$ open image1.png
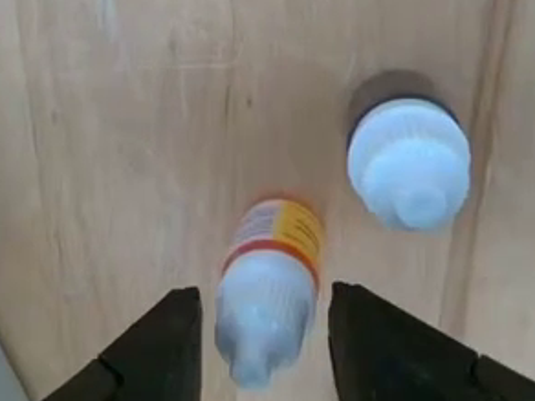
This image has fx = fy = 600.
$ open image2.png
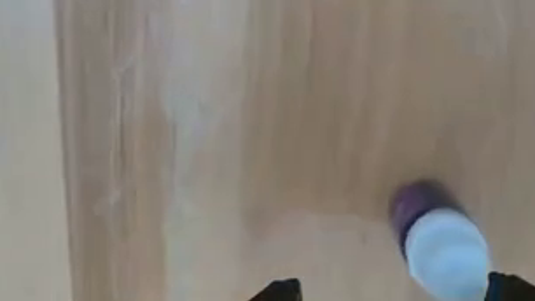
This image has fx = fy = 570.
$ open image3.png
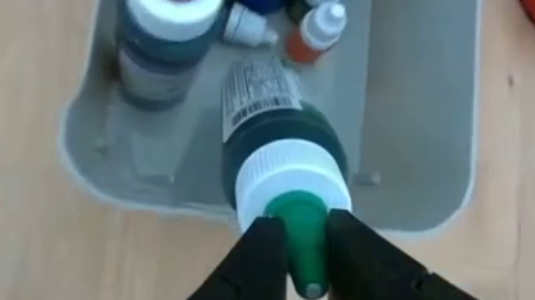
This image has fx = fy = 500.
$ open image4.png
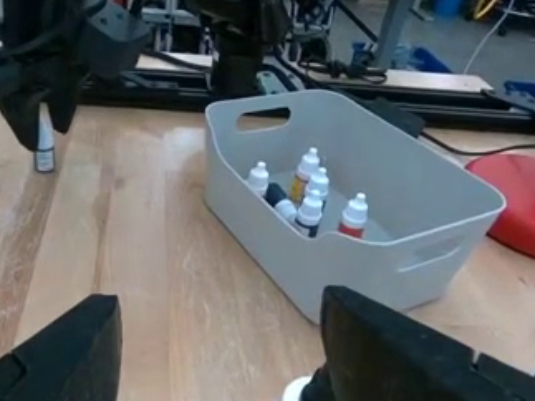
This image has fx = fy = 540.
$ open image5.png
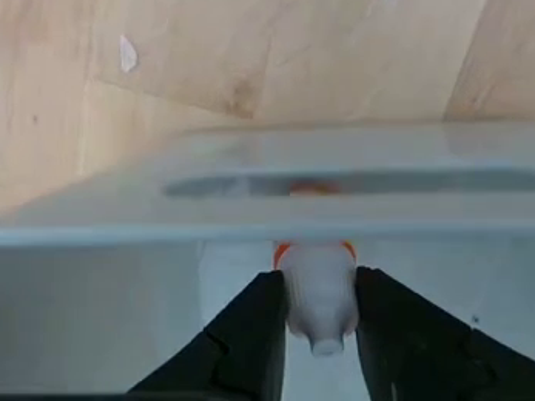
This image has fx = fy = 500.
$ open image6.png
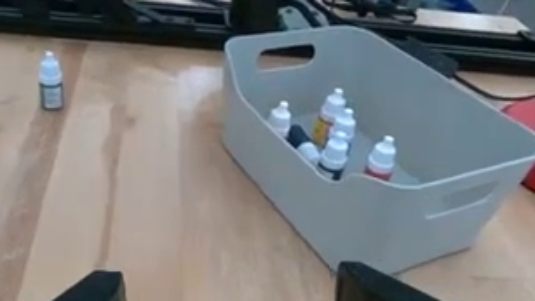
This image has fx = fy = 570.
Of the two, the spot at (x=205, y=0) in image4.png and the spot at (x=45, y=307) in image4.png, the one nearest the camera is the spot at (x=45, y=307) in image4.png.
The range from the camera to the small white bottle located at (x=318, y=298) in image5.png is 9.3 centimetres.
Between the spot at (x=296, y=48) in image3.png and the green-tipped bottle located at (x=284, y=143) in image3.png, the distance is 11.5 centimetres.
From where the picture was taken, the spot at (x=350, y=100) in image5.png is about 12.3 centimetres away.
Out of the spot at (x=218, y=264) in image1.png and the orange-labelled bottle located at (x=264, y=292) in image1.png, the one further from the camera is the spot at (x=218, y=264) in image1.png.
